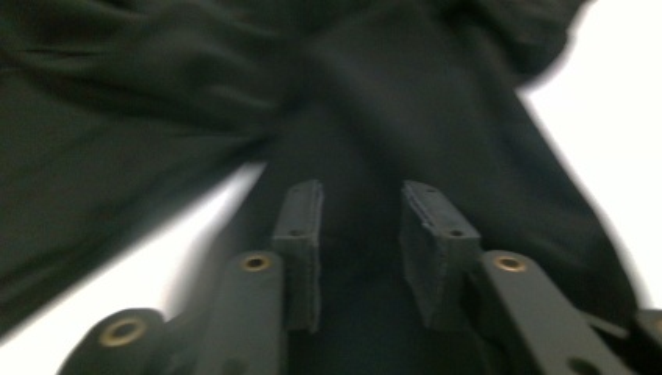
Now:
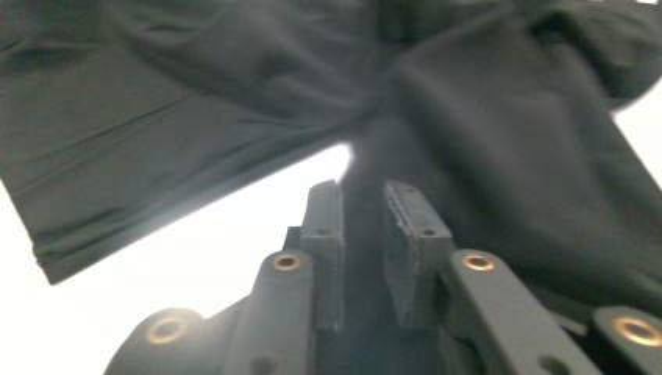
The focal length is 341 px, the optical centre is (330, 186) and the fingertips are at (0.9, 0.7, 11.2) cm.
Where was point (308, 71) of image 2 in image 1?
[233, 72]
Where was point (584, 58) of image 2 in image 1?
[494, 39]
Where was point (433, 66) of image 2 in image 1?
[354, 56]
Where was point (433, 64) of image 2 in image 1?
[354, 54]
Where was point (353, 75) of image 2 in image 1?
[276, 72]
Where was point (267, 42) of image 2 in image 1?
[192, 46]
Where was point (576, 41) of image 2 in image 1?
[487, 23]
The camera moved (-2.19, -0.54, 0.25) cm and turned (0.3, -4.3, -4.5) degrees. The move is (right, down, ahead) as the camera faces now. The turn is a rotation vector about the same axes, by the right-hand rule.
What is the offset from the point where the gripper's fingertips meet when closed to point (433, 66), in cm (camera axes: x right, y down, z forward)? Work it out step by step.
Same point in image 1: (354, 56)
Lens distortion: small
With the camera's turn undone = (354, 56) rotated by (-0.3, 4.3, 4.5) degrees = (390, 60)
Shift in x = 390 - 433 = -43 px
Pixels from centre = 390 - 330 = 60 px
Depth = (focal length * move right - pixels from centre * move ahead) / shift = (341 * (-2.19) - 60 * 0.25) / (-43) = (-746.79 - 15) / (-43) = -761.79 / (-43) = 17.7 cm
Right of the camera = (x - centre x) * depth / focal length = (433 - 330) * 17.7 / 341 = 5.3 cm
Down from the camera = (y - centre y) * depth / focal length = (66 - 186) * 17.7 / 341 = -6.2 cm
Offset = (right, down, depth) - fingertips = (5.3, -6.2, 17.7) - (0.9, 0.7, 11.2) = (4.4, -6.9, 6.5) cm
Between the fingers? no
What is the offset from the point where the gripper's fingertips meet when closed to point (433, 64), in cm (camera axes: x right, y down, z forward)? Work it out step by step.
Same point in image 1: (354, 54)
Lens distortion: small
With the camera's turn undone = (354, 54) rotated by (-0.3, 4.3, 4.5) degrees = (390, 58)
Shift in x = 390 - 433 = -43 px
Pixels from centre = 390 - 330 = 60 px
Depth = (focal length * move right - pixels from centre * move ahead) / shift = (341 * (-2.19) - 60 * 0.25) / (-43) = (-746.79 - 15) / (-43) = -761.79 / (-43) = 17.7 cm
Right of the camera = (x - centre x) * depth / focal length = (433 - 330) * 17.7 / 341 = 5.3 cm
Down from the camera = (y - centre y) * depth / focal length = (64 - 186) * 17.7 / 341 = -6.3 cm
Offset = (right, down, depth) - fingertips = (5.3, -6.3, 17.7) - (0.9, 0.7, 11.2) = (4.4, -7.0, 6.5) cm
Between the fingers? no
